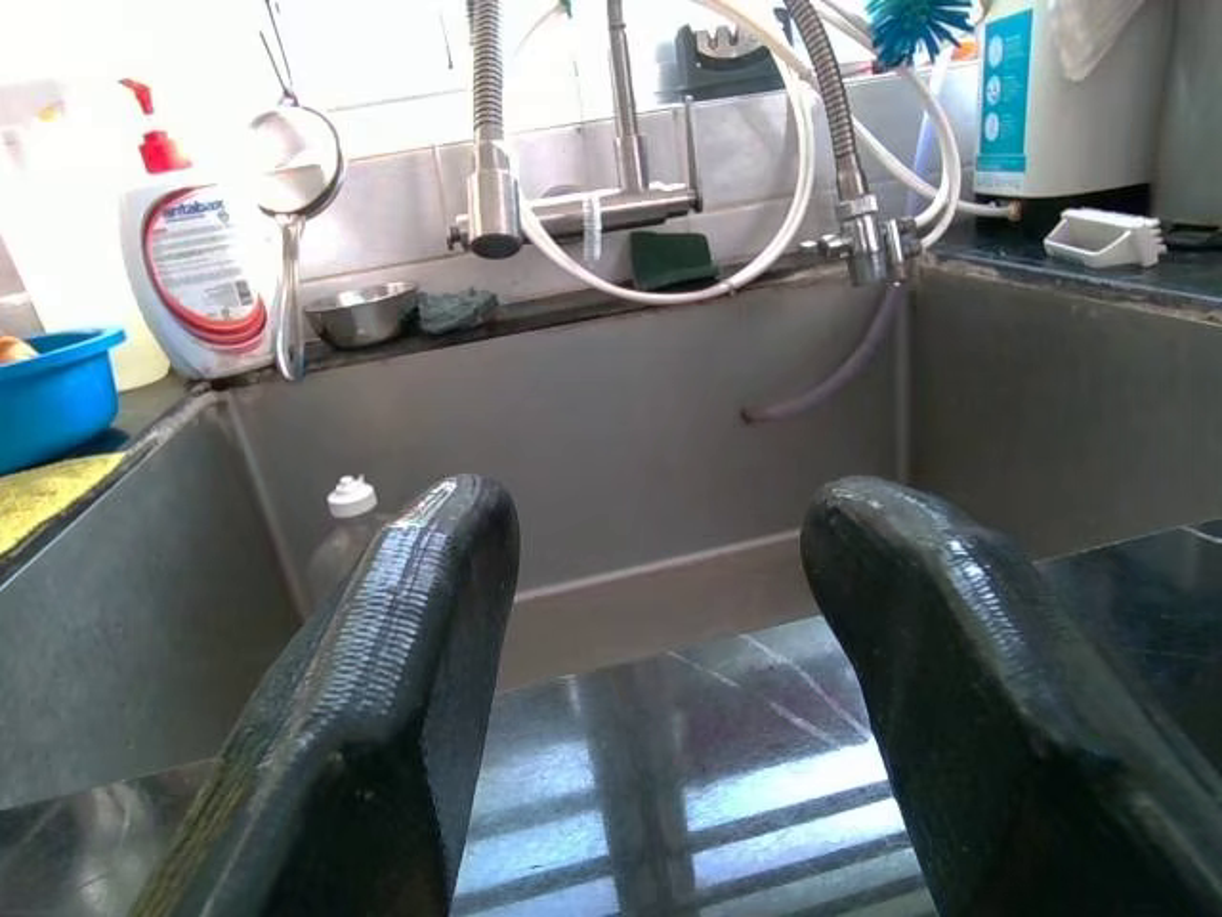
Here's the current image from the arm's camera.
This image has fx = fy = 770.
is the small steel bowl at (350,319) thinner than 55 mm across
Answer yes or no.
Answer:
No
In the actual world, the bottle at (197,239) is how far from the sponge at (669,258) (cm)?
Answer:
33.3 cm
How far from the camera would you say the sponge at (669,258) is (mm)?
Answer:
599 mm
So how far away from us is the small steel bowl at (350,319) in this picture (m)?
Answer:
0.538 m
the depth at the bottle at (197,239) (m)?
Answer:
0.501 m
